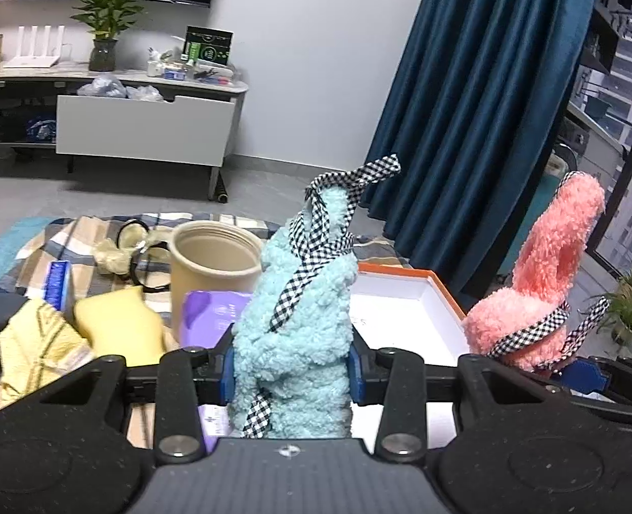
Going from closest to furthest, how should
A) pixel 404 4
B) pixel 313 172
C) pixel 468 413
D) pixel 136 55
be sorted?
pixel 468 413 → pixel 136 55 → pixel 404 4 → pixel 313 172

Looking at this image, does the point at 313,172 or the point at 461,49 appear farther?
the point at 313,172

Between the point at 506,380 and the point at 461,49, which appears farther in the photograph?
the point at 461,49

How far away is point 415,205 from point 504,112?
519 mm

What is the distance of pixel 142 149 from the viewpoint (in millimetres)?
1133

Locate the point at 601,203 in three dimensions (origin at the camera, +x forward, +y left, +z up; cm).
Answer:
(14.8, -14.6, 2.5)

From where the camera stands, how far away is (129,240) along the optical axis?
394 mm

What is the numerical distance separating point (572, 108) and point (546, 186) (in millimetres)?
681

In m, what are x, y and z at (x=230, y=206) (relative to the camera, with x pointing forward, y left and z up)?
(1.451, 0.337, 0.198)

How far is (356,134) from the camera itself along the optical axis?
1.854 m

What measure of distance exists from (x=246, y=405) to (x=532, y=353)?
121 mm

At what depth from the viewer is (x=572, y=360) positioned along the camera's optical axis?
14.4cm

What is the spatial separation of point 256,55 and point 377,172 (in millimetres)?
1610

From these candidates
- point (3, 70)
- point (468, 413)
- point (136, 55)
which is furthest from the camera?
point (136, 55)

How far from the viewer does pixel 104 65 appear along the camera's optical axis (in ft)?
3.609

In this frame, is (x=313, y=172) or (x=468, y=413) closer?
(x=468, y=413)

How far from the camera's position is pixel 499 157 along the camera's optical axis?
41.58 inches

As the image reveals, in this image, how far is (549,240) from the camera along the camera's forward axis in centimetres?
15.8

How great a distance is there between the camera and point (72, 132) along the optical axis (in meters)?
1.005

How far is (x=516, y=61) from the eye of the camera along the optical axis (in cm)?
92.5

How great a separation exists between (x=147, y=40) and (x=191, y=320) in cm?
153.8

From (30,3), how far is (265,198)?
4.684 feet

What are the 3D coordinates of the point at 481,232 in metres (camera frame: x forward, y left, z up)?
(1.075, -0.507, 0.071)
